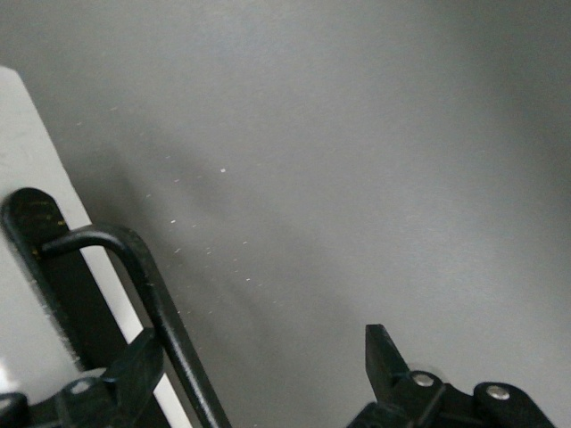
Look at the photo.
Does the handle at (153,289) lie left or right of the jaws? left
As viewed from the wrist camera, by how much is the handle at (153,289) above or below the gripper's line? 0.038 m up
